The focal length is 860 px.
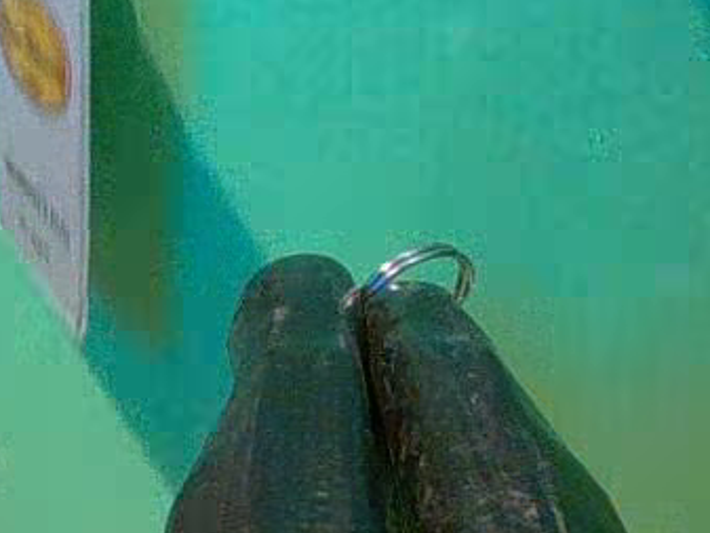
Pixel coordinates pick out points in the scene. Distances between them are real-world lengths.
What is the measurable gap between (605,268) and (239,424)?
6.5 centimetres

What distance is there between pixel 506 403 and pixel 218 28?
3.20 inches

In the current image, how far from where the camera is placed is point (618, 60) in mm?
105

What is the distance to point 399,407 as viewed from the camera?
74 mm

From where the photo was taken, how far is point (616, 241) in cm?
11.4

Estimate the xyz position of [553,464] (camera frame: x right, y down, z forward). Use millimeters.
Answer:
(15, 15, 67)

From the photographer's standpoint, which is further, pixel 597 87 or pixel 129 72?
pixel 129 72

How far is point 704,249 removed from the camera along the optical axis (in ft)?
0.361

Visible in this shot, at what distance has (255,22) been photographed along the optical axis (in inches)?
4.92

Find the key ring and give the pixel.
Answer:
[420,258]

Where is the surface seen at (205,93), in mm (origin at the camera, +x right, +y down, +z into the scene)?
(-24, -28, 134)

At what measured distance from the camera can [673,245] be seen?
0.111m

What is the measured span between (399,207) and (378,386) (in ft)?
0.168

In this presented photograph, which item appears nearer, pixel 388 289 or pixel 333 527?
pixel 333 527

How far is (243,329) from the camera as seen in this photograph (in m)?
0.085

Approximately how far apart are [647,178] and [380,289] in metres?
0.038

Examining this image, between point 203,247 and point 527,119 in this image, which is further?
point 203,247

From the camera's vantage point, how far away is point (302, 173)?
0.132m
